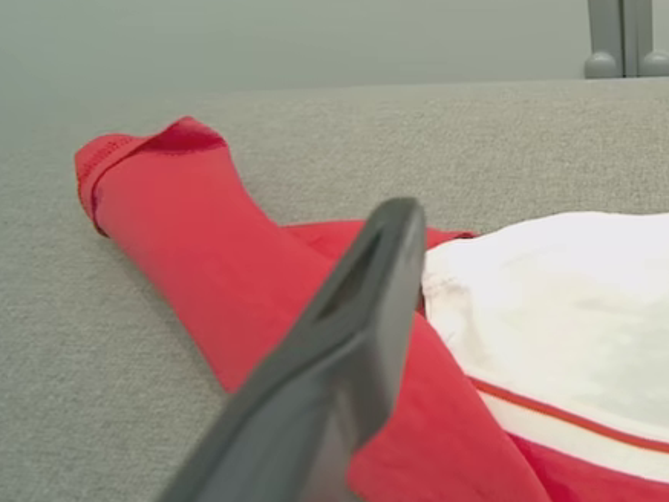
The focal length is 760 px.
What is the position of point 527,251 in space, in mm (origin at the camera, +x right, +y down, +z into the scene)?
(74, 2, 292)

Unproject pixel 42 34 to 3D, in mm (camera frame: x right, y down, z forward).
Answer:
(-379, -291, 1109)

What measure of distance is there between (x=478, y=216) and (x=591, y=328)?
0.136 metres

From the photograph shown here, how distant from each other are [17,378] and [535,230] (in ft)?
0.786

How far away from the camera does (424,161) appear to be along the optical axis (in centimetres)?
44.9

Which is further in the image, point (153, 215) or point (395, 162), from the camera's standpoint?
point (395, 162)

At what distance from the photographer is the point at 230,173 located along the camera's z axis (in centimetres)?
39.7

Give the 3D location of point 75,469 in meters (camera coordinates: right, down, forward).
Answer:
(-0.095, 0.082, 0.338)

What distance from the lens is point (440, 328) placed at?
294 mm

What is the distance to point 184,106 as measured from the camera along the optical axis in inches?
24.10

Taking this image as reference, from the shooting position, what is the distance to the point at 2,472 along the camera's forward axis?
34.8cm

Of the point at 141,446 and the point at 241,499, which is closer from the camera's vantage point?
the point at 241,499

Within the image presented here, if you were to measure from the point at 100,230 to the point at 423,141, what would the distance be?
183 mm

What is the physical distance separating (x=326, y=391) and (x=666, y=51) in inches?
33.04

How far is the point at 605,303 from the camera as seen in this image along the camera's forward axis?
10.39 inches

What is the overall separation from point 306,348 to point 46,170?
0.510 meters

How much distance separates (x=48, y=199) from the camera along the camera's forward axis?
0.521m

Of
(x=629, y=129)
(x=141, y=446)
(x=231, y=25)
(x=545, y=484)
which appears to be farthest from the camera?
(x=231, y=25)

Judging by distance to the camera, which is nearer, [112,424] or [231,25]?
[112,424]

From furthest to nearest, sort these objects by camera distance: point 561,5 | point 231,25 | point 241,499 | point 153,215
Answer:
point 231,25
point 561,5
point 153,215
point 241,499

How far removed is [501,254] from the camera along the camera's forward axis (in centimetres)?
29.6

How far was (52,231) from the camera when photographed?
1.590ft

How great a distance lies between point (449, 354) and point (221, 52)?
0.827m
